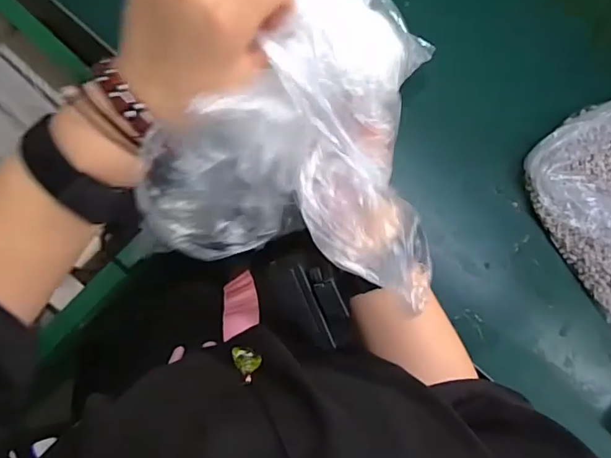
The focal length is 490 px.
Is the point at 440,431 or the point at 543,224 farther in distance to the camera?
the point at 543,224

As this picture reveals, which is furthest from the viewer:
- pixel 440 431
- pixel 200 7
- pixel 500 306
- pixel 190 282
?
pixel 500 306

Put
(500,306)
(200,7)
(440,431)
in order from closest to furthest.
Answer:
(200,7) < (440,431) < (500,306)

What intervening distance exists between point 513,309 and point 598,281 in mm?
116

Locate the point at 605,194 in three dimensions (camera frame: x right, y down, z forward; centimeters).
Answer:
(37.8, -4.3, 58.4)

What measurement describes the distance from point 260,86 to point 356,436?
0.640 ft

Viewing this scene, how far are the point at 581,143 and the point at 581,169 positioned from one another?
0.03 meters

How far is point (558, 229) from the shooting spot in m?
0.60

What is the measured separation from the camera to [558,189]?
575mm

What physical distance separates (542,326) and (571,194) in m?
0.18

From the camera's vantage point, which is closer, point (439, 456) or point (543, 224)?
point (439, 456)

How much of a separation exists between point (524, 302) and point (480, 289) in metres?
0.06

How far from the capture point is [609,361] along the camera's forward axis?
0.65 meters

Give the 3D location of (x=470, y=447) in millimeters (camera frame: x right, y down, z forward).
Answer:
(88, 117, 259)

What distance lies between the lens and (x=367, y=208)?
0.28m

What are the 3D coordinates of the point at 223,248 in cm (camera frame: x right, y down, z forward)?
(-4.5, 1.1, 28.4)

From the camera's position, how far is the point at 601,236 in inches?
22.99

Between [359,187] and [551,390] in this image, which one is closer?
[359,187]

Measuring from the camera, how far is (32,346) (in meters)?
0.30

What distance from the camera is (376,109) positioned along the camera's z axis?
281mm

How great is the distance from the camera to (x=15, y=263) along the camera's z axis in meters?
0.29

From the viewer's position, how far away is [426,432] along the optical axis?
26.2 cm

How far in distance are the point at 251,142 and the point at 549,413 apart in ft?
1.94
